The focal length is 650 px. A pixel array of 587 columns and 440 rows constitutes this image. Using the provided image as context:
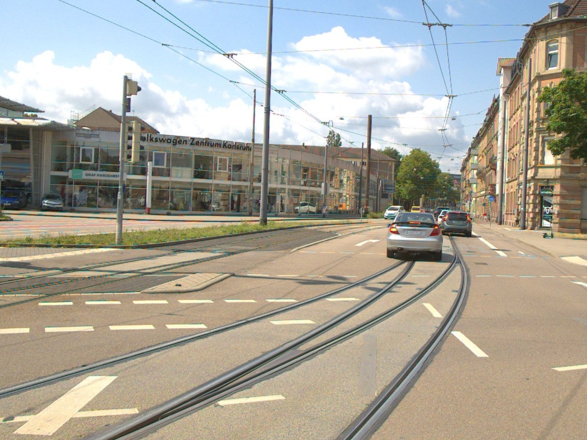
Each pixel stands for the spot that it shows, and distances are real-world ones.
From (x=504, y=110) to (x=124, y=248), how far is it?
212ft

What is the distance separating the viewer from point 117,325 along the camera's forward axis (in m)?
7.92

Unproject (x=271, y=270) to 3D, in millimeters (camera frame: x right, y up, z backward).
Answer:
(-475, -1047, -14190)

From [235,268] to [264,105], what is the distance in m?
22.3

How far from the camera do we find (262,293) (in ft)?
35.4

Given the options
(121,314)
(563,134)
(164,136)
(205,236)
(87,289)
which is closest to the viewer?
(121,314)

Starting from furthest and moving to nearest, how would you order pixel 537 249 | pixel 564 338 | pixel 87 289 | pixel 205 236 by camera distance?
pixel 537 249 > pixel 205 236 > pixel 87 289 > pixel 564 338

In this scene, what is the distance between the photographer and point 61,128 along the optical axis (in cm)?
6012

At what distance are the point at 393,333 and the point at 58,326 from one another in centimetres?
393

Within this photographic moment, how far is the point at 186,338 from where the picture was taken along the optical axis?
7.38m

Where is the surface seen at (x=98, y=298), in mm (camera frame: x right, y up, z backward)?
(-2880, -1106, -9894)

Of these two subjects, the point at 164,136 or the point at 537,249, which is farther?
the point at 164,136

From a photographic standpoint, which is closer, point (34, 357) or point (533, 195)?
point (34, 357)

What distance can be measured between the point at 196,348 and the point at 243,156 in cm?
6419

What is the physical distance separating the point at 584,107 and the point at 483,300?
107 feet

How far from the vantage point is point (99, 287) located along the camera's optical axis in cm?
1099

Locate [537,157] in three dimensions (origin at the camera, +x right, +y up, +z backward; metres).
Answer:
(19.15, 4.67, -50.37)

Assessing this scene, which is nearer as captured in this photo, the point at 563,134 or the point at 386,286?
the point at 386,286

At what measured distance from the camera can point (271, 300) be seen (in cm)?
1014

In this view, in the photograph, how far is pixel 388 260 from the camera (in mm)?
17878

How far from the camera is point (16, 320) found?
8.07 metres

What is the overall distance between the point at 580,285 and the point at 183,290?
26.9ft

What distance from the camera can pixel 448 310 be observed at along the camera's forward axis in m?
9.67
